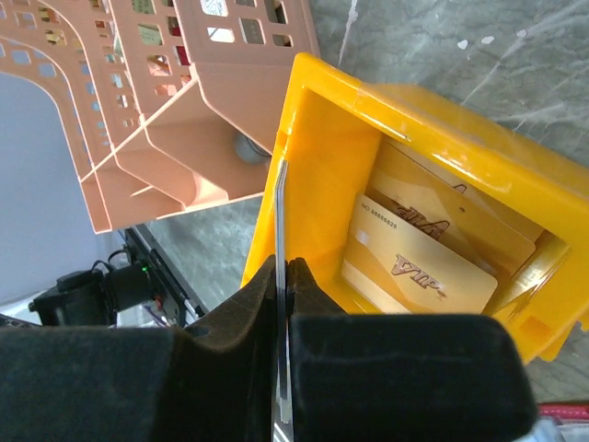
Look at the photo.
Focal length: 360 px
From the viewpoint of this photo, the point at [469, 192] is 16.2 cm away.
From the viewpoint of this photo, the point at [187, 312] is 51.3 cm away.
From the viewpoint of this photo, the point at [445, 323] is 3.4 cm away.
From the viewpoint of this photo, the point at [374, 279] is 22.3 cm away.
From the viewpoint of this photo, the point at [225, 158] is 26.3 cm away.
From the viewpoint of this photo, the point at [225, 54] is 18.1 cm away.
